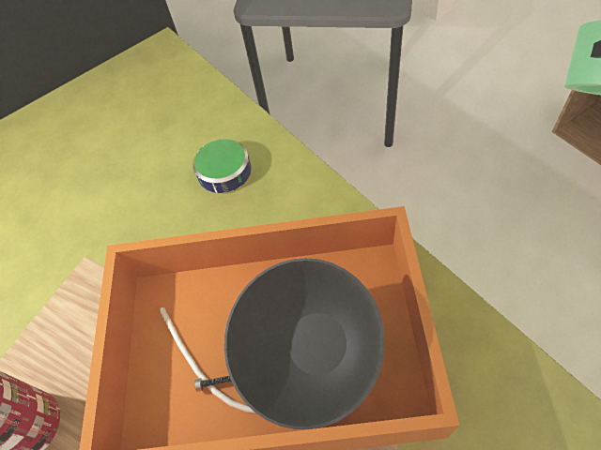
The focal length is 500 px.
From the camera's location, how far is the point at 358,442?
0.508 meters

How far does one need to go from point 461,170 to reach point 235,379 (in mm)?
1133

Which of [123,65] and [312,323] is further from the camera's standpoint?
[123,65]

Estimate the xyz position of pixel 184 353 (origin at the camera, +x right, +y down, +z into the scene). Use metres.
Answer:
(-0.144, 0.160, 0.614)

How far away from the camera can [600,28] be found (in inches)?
15.06

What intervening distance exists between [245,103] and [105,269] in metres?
0.385

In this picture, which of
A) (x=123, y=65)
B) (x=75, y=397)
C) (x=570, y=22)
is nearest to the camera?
(x=75, y=397)

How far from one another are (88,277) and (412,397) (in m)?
0.462

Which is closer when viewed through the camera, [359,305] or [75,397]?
[359,305]

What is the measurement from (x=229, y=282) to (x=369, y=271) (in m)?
0.188

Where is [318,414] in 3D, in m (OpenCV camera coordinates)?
(0.020, 0.203, 0.529)

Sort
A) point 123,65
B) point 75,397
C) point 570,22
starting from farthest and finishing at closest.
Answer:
point 570,22 > point 123,65 > point 75,397

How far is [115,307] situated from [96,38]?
0.559 m

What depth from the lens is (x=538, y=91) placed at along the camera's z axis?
5.274ft

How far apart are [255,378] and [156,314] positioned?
17.5 cm

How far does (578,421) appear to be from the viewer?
0.539m

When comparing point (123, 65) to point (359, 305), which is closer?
point (359, 305)

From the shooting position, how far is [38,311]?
2.222 feet

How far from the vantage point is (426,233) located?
1.369m

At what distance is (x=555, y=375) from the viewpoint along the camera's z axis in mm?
567

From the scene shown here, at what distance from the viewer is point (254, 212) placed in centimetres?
72.9

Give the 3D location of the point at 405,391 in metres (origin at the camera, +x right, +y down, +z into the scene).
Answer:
(0.121, 0.192, 0.571)

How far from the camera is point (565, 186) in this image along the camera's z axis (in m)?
1.407
